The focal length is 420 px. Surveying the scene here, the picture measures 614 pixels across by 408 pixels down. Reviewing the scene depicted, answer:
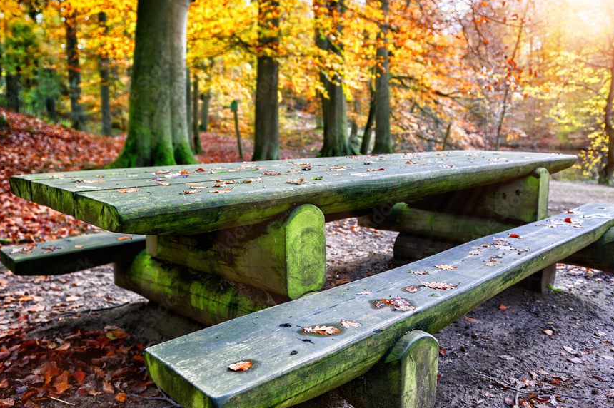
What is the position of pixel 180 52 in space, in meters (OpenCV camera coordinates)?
(-1.91, -2.31, 6.57)

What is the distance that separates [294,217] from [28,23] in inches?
851

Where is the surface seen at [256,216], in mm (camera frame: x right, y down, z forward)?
(-214, 54, 1816)

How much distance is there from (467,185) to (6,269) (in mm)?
4241

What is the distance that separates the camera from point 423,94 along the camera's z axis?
40.6ft

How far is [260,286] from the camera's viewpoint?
7.07 ft

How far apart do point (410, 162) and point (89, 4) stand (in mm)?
11412

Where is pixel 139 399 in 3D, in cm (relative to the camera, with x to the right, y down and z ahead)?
(-87, 102, 223)

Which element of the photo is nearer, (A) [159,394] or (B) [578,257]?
(A) [159,394]

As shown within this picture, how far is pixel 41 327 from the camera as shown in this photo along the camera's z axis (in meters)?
3.04

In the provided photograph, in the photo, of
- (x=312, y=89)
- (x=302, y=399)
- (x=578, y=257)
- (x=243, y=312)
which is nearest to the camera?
(x=302, y=399)

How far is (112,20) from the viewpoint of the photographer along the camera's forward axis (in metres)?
12.5

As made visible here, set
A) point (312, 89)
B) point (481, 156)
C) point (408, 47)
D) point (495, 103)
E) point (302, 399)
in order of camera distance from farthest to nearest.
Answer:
point (495, 103)
point (312, 89)
point (408, 47)
point (481, 156)
point (302, 399)

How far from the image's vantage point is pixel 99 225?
147cm

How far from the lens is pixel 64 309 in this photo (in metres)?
3.40

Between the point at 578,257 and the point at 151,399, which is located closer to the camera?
the point at 151,399

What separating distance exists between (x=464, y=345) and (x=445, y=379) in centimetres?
45

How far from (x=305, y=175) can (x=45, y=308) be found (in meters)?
2.47

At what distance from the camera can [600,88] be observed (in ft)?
43.0

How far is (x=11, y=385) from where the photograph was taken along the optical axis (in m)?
2.33

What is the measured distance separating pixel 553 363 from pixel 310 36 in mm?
14851

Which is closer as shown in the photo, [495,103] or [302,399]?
[302,399]

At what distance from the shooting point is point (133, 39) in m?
11.1
